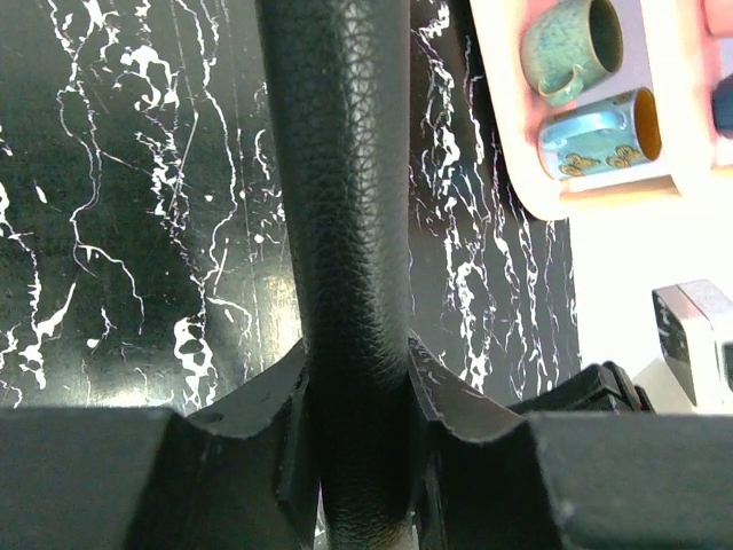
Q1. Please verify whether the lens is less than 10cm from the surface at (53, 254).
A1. no

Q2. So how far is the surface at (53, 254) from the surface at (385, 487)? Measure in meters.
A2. 0.27m

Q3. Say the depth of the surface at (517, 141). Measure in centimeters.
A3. 54cm

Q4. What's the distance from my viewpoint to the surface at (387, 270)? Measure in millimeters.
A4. 84mm

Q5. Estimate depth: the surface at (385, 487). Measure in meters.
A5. 0.10m

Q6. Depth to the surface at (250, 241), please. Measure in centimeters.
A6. 35cm

